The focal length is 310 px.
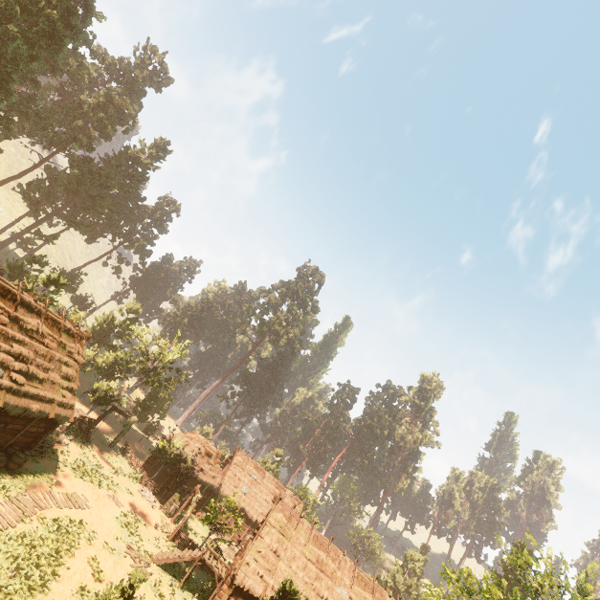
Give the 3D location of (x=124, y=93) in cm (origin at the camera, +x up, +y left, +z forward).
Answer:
(3476, 2956, 5178)

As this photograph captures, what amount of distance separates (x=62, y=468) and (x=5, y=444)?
17.8 feet

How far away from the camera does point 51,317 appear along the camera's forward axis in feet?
65.6

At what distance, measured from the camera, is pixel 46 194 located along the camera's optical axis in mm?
46304

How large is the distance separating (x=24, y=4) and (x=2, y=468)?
3756cm

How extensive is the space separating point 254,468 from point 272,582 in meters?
23.5

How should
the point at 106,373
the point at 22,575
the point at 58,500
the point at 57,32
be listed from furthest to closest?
the point at 106,373
the point at 57,32
the point at 58,500
the point at 22,575

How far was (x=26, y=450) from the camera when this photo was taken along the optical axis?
19272mm

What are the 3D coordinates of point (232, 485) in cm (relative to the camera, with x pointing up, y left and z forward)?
(-2322, 854, 3802)

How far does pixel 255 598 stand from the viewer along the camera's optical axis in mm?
19064

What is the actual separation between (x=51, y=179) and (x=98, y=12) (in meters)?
29.1

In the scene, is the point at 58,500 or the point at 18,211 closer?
the point at 58,500

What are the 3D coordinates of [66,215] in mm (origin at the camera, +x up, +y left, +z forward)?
(13571, 37817, 49505)

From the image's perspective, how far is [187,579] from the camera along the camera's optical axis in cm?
2172

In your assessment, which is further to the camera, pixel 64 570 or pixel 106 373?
pixel 106 373

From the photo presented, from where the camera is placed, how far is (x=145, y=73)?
52.7 m

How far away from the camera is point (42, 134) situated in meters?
40.1

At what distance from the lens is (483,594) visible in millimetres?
17076

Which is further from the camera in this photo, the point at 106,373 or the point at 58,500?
the point at 106,373

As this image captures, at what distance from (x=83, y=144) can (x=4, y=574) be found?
49889mm

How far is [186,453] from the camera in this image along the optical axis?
33039 mm

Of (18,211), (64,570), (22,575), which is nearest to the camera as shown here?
(22,575)

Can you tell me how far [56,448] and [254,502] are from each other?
24.2 meters
